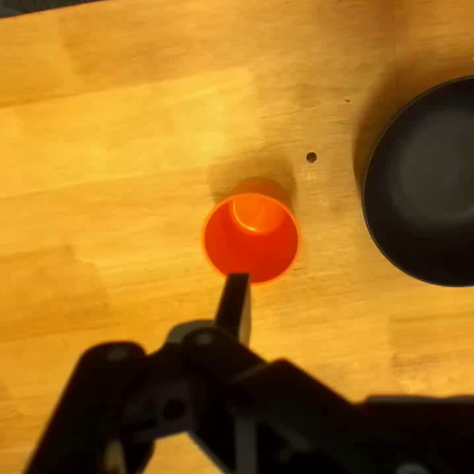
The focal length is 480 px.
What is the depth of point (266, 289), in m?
0.483
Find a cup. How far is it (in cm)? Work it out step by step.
Pixel: (251, 229)
Edges: (221, 201), (288, 268)
Size in pixels = sqrt((288 - 221)^2 + (268 - 201)^2) = 95 px
Actual size ≈ 8.7 cm
Depth = focal length * actual size / size in pixels = 480 * 8.7 / 95 = 44.0 cm
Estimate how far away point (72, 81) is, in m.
0.409
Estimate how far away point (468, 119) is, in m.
0.413
